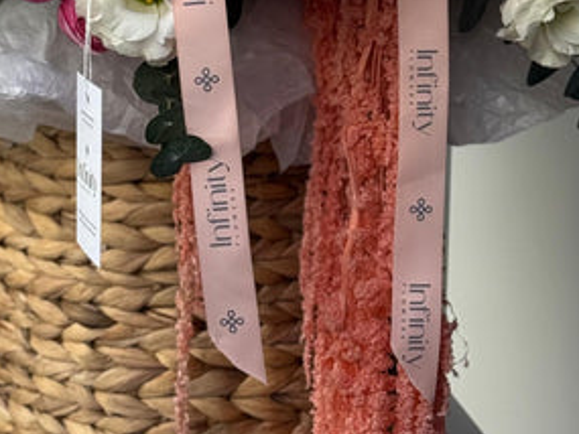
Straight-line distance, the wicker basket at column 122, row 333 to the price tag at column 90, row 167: 0.16 metres.
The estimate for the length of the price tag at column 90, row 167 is 0.10 metres.
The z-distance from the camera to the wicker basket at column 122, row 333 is 1.50 metres.
